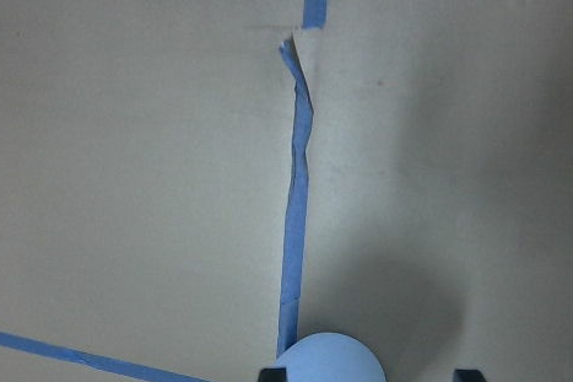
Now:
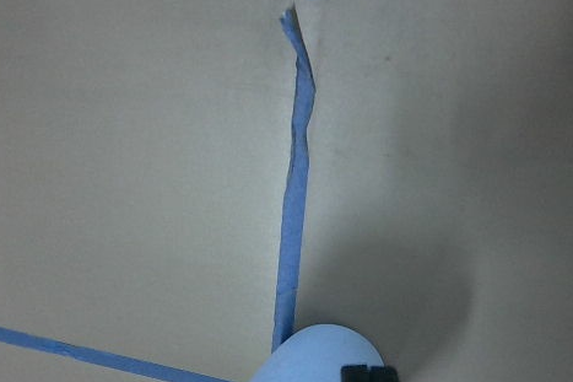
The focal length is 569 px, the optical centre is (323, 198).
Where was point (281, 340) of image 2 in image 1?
[285, 348]
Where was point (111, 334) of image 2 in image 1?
[125, 344]
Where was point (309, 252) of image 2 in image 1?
[310, 264]
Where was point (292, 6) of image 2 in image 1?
[290, 37]
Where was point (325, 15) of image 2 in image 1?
[321, 44]
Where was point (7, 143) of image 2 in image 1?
[29, 164]
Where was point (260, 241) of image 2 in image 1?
[264, 254]
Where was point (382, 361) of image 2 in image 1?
[381, 368]
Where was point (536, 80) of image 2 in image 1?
[518, 102]
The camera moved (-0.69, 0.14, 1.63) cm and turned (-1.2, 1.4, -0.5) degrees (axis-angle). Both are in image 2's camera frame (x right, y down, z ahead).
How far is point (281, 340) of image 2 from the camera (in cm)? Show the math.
Match in image 1: (285, 348)
Lens distortion: small
With the camera's turn undone = (285, 348) rotated by (1.2, -1.4, 0.5) degrees = (270, 335)
Disparity in x = 270 − 281 = -11 px
Pixels from centre = 270 − 323 = -53 px
Depth = (focal length × move right − pixels from centre × move ahead) / disparity = (569 × (-0.69) − (-53) × 1.63) / (-11) = (-392.61 − (-86.39)) / (-11) = -306.22 / (-11) = 27.8 cm
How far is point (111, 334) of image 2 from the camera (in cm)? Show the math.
Match in image 1: (125, 344)
Lens distortion: small
With the camera's turn undone = (125, 344) rotated by (1.2, -1.4, 0.5) degrees = (109, 331)
Disparity in y = 331 − 334 = -3 px, too small to triangulate
Estimated depth ≈ 30.5 cm
